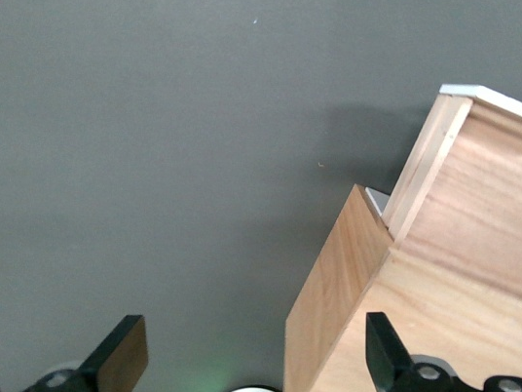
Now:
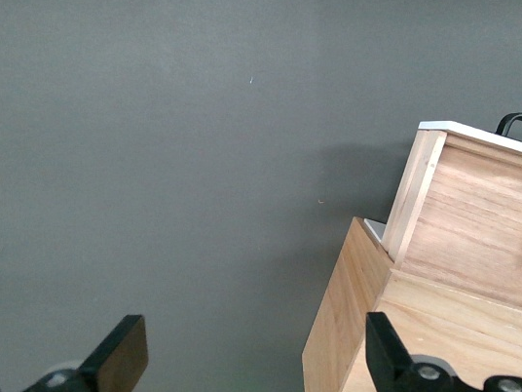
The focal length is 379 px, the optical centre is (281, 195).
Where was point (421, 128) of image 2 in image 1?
[443, 92]
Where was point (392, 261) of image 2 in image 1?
[392, 239]
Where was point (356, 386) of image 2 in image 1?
[338, 365]
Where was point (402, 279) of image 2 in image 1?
[401, 260]
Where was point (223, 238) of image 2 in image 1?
[212, 194]
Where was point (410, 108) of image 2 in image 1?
[432, 68]
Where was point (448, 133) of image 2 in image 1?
[474, 100]
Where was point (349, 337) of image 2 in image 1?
[336, 314]
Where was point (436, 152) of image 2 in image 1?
[458, 122]
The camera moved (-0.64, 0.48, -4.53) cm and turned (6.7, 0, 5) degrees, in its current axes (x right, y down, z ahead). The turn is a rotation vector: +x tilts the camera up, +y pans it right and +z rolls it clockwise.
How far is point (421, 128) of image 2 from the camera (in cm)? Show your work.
Match in image 1: (443, 92)
Lens distortion: small
Without the rotation = (443, 92) rotated by (-6.7, 0, -5) degrees = (431, 125)
Shift in x = 431 - 421 = 10 px
Pixels from centre = 431 - 281 = 150 px
Depth = (focal length × move right - pixels from centre × move ahead) / shift = (379 × (-0.64) - 150 × (-4.53)) / 10 = (-242.56 - (-679.5)) / 10 = 436.94 / 10 = 43.7 cm
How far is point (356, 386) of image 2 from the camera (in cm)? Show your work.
Match in image 1: (338, 365)
Lens distortion: small
Without the rotation = (338, 365) rotated by (-6.7, 0, -5) degrees = (359, 415)
Shift in y = 415 - 386 = 29 px
Pixels from centre = 415 - 195 = 220 px
Depth = (focal length × move down - pixels from centre × move ahead) / shift = (379 × 0.48 - 220 × (-4.53)) / 29 = (181.92 - (-996.6)) / 29 = 1178.52 / 29 = 40.6 cm
